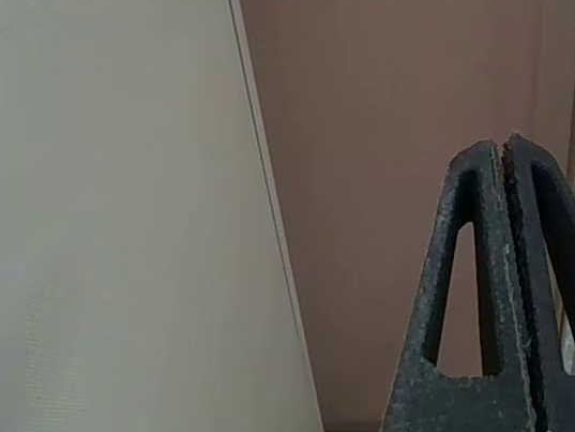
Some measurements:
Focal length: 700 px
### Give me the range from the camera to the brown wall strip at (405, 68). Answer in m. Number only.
0.639

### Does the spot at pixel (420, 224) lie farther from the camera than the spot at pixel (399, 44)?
yes

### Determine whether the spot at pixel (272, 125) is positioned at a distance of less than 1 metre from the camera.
yes

